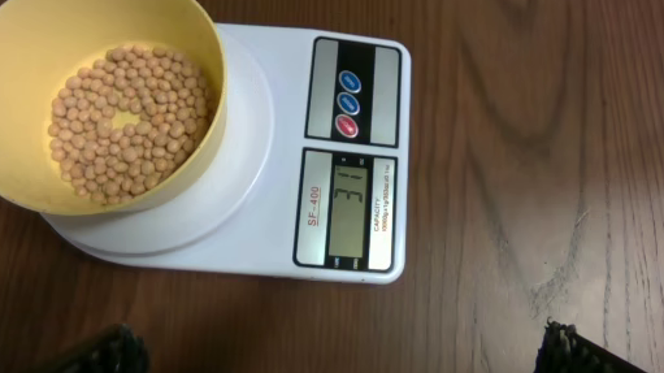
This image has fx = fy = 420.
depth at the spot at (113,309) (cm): 25
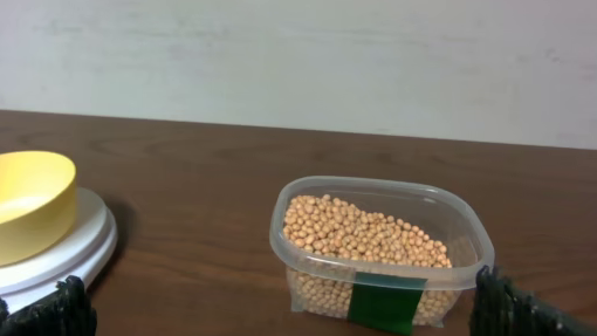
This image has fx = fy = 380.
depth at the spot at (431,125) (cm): 60
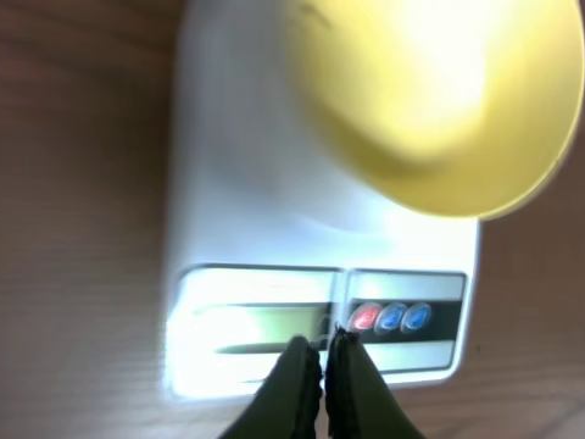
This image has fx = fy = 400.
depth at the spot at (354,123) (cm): 17
